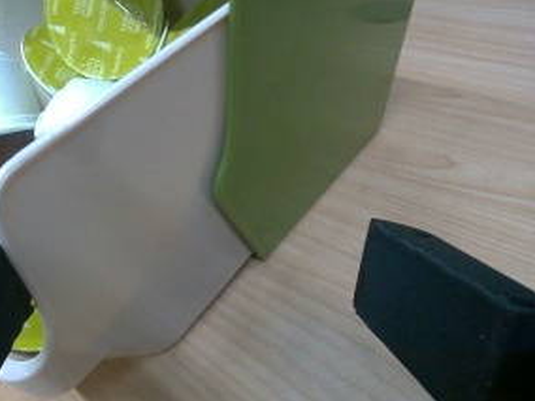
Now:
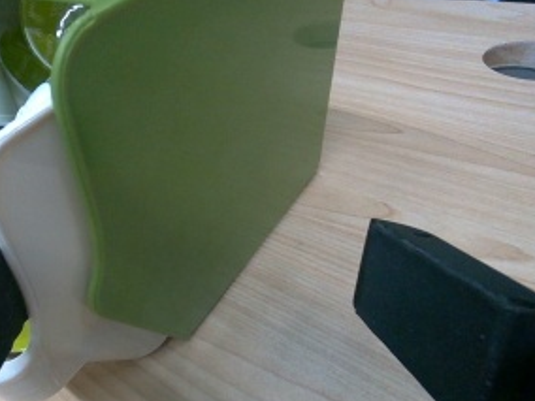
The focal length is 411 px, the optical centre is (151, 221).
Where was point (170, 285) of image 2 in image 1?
[265, 196]
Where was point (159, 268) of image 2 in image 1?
[261, 175]
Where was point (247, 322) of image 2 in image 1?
[318, 248]
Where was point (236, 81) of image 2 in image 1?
[339, 17]
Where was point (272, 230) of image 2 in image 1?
[338, 175]
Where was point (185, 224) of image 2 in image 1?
[284, 141]
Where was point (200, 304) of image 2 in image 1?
[280, 226]
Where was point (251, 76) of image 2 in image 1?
[349, 14]
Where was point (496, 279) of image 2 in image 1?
on the gripper
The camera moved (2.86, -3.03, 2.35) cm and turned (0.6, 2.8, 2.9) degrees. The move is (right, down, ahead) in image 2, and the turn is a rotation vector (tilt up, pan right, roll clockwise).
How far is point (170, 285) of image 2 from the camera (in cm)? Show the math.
Match in image 1: (265, 196)
Lens distortion: small
With the camera's turn undone = (265, 196) rotated by (-0.6, -2.8, -2.9) degrees = (242, 195)
Parallax in y = 195 − 285 = -90 px
Pixels from centre = 195 − 221 = -26 px
Depth = (focal length × move down − pixels from centre × move ahead) / parallax = (411 × (-3.03) − (-26) × 2.35) / (-90) = (-1245.33 − (-61.1)) / (-90) = -1184.23 / (-90) = 13.2 cm
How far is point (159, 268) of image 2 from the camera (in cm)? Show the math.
Match in image 1: (261, 175)
Lens distortion: small
With the camera's turn undone = (261, 175) rotated by (-0.6, -2.8, -2.9) degrees = (237, 175)
Parallax in y = 175 − 268 = -93 px
Pixels from centre = 175 − 221 = -46 px
Depth = (focal length × move down − pixels from centre × move ahead) / parallax = (411 × (-3.03) − (-46) × 2.35) / (-93) = (-1245.33 − (-108.1)) / (-93) = -1137.23 / (-93) = 12.2 cm
